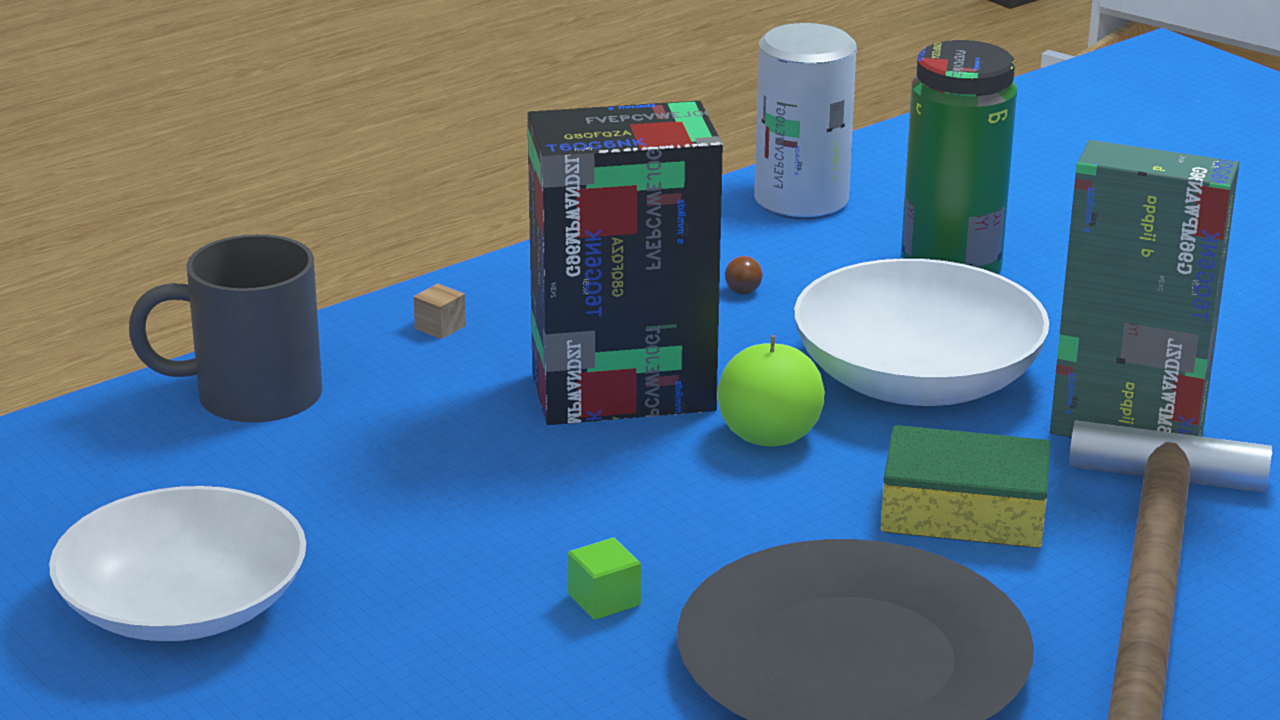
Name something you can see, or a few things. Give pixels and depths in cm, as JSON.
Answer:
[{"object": "can", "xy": [804, 120], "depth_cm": 164.6}, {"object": "hammer", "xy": [1159, 538], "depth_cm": 128.8}]

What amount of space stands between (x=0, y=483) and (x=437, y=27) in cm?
240.3

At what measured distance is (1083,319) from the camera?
1390 millimetres

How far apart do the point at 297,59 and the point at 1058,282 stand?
2.174m

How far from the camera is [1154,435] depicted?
1380 mm

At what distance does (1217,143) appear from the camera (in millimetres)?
1803

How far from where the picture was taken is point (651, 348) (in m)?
1.425

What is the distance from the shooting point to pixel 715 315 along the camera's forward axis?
55.97 inches

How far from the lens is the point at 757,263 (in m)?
1.579

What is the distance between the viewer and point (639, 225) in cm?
138.5

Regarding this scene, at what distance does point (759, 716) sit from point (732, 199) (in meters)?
0.613

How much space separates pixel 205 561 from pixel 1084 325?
0.510 m

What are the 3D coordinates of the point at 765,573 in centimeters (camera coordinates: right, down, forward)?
(6.6, 11.2, 128.1)

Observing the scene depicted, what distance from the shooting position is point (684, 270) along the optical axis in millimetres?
1404

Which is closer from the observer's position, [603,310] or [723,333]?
[603,310]

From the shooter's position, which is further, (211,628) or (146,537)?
(146,537)

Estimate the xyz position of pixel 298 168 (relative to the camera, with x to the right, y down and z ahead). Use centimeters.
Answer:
(-45.6, -25.6, 325.6)

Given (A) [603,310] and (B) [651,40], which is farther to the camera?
(B) [651,40]
